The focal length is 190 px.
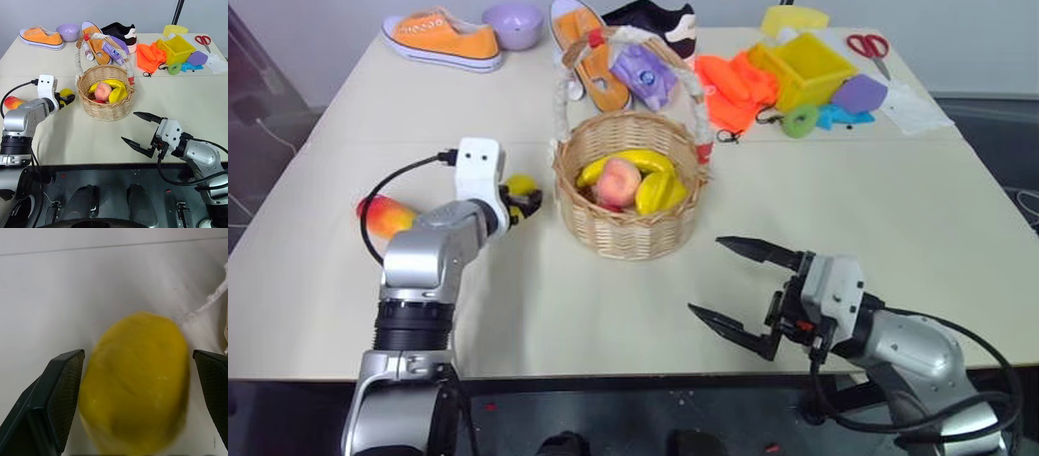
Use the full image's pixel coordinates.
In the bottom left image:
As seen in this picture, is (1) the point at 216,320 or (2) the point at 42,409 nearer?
(2) the point at 42,409

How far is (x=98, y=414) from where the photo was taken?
0.240ft

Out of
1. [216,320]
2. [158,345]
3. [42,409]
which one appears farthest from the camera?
[216,320]

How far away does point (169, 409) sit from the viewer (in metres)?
0.072

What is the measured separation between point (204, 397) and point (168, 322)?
0.040 m

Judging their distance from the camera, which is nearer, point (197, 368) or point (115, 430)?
point (115, 430)

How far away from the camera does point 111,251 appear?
0.594 feet

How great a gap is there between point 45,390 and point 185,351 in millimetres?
68

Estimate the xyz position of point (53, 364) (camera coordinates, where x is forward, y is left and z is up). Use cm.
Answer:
(7.5, 2.4, -0.9)

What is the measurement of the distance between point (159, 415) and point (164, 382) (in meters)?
0.013

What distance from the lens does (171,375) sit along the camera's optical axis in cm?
7.7

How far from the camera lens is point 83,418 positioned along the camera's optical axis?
80mm

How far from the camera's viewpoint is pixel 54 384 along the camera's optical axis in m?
0.066

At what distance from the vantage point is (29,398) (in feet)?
0.204

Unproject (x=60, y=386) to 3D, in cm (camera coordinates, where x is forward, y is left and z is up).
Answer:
(6.8, 1.9, -1.6)

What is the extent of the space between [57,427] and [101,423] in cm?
1.7

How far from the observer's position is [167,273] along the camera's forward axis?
0.548ft
